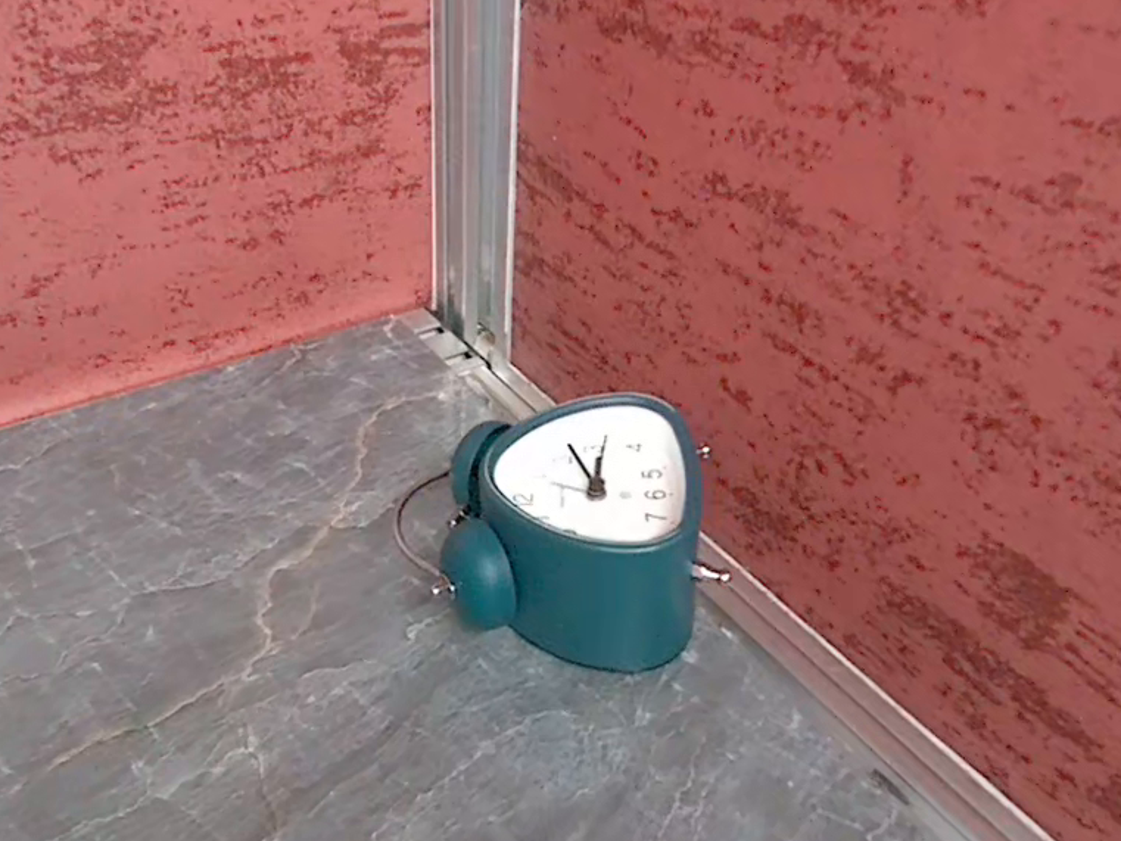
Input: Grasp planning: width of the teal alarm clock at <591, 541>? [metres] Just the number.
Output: 0.085
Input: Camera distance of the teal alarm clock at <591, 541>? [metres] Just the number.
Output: 0.313
